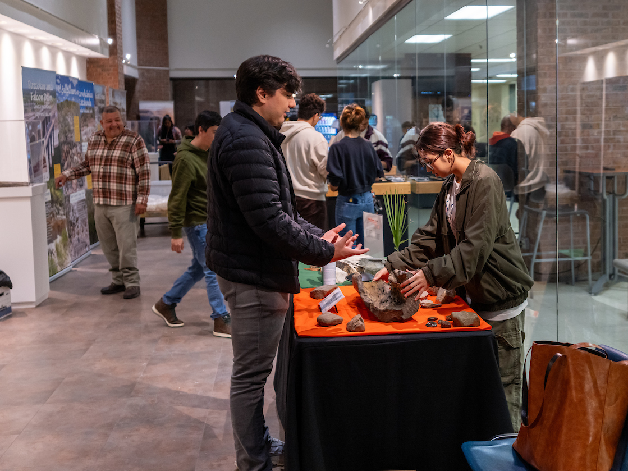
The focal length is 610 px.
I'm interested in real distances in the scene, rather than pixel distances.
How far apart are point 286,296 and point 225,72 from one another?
53.2ft

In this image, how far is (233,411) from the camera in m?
2.20

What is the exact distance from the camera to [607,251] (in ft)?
9.41

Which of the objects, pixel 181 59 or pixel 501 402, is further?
pixel 181 59

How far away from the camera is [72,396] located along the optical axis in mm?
3335

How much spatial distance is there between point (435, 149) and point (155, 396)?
82.6 inches

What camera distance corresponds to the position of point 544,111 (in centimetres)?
349

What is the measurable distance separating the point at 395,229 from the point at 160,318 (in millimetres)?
2122

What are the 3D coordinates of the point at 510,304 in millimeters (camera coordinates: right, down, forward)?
(707, 248, 2204)

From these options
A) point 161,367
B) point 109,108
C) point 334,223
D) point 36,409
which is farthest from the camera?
point 334,223

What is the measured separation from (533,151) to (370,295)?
1965mm

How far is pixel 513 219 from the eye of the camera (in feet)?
12.8

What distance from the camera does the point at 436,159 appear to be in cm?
218

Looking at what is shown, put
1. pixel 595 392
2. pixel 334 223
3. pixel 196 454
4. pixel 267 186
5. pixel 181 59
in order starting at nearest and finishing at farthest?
1. pixel 595 392
2. pixel 267 186
3. pixel 196 454
4. pixel 334 223
5. pixel 181 59

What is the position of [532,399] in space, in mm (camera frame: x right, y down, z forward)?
(591, 444, 1659)

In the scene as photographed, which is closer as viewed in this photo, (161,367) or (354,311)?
(354,311)

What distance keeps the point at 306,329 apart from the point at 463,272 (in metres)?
0.56

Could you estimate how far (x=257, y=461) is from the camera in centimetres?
222

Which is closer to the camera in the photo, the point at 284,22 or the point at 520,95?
the point at 520,95

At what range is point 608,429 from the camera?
4.86 ft

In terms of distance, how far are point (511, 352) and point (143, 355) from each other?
2.54m

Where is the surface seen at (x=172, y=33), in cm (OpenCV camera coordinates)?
(-393, -562, 1702)

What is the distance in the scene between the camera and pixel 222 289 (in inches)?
84.5
